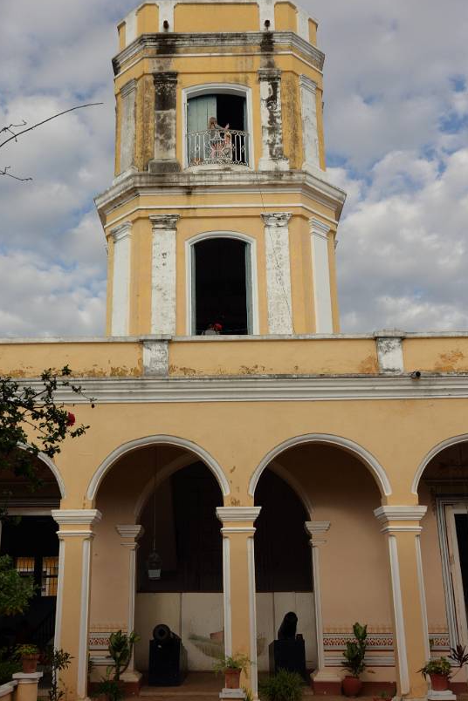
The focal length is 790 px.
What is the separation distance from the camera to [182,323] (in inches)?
568

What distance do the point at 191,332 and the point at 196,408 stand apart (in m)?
2.89

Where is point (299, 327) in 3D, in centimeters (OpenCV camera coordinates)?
(120, -42, 1446)

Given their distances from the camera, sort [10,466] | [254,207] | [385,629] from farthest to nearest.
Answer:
[254,207], [385,629], [10,466]

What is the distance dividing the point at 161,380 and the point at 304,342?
229 centimetres

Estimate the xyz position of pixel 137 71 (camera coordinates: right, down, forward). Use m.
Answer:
(-2.01, -5.82, 16.43)

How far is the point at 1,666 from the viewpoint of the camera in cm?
981

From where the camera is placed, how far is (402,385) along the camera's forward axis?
11896 millimetres

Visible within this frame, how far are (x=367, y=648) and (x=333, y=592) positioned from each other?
99cm

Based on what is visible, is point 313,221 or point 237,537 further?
point 313,221

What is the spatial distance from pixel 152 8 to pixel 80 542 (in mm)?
11428

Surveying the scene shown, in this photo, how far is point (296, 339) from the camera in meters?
12.3

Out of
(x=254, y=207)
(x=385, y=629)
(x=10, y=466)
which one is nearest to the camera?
(x=10, y=466)

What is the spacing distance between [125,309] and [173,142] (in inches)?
141

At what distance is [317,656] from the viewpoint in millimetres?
13425

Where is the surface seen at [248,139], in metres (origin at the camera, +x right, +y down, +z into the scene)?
(0.29, -4.23, 15.92)

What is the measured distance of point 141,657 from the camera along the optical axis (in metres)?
14.3

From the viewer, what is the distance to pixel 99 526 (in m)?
13.3

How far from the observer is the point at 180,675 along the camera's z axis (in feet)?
43.8

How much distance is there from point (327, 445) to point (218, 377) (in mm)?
2190

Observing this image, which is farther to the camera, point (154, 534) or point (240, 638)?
point (154, 534)

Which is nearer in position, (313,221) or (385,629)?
(385,629)

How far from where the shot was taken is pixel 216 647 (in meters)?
14.9
